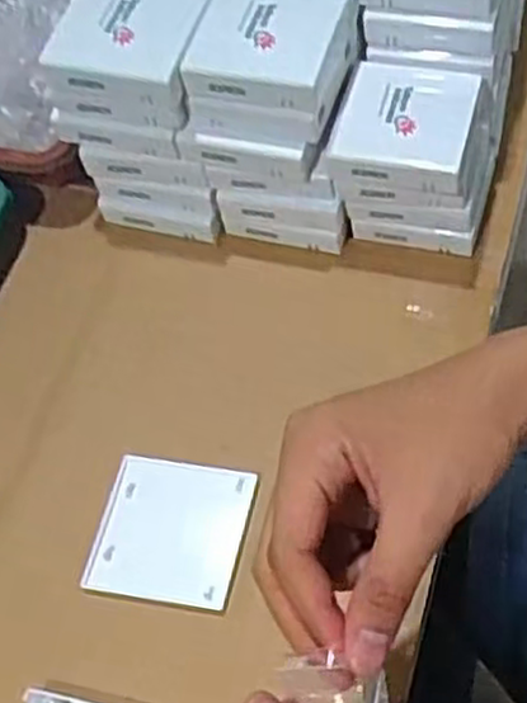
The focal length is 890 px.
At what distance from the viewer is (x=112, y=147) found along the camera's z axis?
0.616 metres

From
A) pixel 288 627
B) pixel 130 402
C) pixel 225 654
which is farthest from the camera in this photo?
pixel 130 402

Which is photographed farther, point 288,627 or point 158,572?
point 158,572

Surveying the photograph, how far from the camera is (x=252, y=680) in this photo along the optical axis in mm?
478

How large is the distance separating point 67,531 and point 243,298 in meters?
0.191

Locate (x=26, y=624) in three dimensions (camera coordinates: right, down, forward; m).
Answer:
(-0.139, 0.164, 0.543)

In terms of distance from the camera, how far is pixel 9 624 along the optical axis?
544 millimetres

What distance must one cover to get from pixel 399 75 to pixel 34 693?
43.2 cm

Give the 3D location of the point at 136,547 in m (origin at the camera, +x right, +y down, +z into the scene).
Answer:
(-0.074, 0.117, 0.535)

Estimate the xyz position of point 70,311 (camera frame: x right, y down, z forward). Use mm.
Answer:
(-128, -25, 638)

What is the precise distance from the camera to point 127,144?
61.0cm

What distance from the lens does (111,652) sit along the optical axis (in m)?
0.520

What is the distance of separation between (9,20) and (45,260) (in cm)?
19.6

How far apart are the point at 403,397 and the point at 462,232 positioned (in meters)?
0.280

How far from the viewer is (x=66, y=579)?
1.821 ft

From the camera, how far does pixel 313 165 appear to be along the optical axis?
582mm

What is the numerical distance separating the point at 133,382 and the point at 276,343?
3.84 inches

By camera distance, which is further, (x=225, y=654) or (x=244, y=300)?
(x=244, y=300)

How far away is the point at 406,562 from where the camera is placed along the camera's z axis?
1.037 feet

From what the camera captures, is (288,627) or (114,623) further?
(114,623)

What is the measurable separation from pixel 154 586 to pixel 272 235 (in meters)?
0.257

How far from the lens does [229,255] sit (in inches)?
25.32

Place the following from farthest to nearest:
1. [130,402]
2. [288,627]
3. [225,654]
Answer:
[130,402]
[225,654]
[288,627]
